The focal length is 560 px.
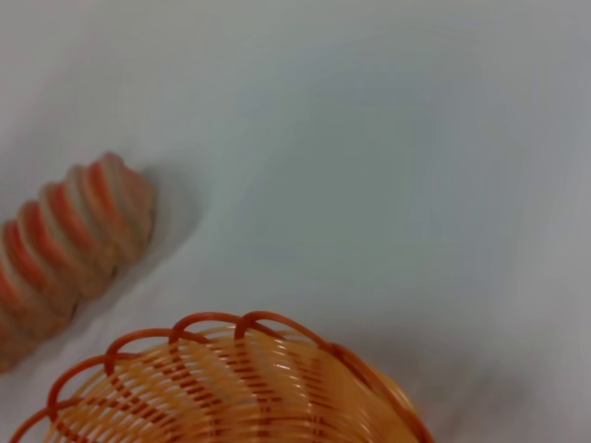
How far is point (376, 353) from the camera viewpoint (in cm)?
23.0

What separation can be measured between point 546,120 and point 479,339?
0.10m

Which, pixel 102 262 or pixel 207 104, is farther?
pixel 207 104

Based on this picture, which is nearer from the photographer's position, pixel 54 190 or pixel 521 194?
pixel 521 194

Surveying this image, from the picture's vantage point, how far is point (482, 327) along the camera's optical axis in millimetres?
218

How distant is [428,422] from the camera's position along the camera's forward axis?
0.21 m

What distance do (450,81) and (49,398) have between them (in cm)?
24.8

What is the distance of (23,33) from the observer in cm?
43.0

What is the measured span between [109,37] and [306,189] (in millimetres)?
206

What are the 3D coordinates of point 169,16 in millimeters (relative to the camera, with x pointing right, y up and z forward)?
(-87, 136, 371)

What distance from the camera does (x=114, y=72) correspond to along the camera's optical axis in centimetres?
37.0

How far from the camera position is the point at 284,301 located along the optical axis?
0.26m

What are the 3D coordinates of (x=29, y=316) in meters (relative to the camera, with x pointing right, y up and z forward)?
(-0.134, -0.046, 0.278)

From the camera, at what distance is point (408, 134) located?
10.52 inches

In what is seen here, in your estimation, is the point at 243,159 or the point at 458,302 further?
the point at 243,159

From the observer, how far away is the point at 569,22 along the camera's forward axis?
0.846 feet

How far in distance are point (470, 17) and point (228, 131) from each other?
0.14 meters

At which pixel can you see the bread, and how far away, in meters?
(65,240), 0.274 meters
